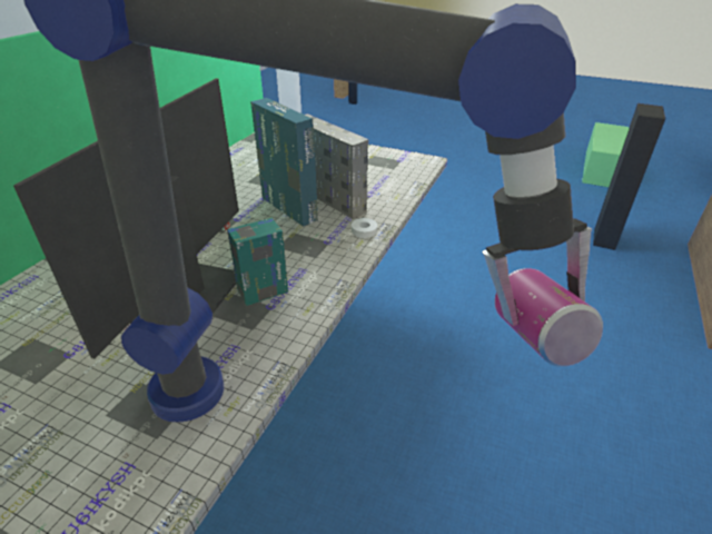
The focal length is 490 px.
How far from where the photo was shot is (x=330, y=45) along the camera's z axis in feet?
1.438

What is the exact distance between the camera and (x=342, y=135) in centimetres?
127.7

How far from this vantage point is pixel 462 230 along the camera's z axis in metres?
2.444

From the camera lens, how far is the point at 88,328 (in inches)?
31.68

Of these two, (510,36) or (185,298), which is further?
(185,298)

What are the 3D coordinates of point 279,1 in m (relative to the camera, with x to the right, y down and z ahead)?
(-0.068, -0.237, 0.438)

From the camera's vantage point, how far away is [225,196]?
45.62 inches

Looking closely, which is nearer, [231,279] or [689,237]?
[231,279]

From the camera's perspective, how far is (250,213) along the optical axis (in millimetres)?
1377

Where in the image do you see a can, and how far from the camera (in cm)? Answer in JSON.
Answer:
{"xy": [553, 318], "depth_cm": 49.9}

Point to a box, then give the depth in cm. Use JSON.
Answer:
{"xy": [286, 159], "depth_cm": 124.8}

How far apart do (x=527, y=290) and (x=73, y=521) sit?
685 mm

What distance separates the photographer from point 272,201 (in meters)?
1.403

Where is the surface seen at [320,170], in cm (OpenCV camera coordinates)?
(-9.8, -26.9, 137.1)

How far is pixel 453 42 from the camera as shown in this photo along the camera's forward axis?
42.3 centimetres

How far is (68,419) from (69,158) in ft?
1.416

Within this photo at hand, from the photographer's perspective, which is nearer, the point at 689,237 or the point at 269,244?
the point at 269,244

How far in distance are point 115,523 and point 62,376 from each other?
331mm

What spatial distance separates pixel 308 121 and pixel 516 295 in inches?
30.65
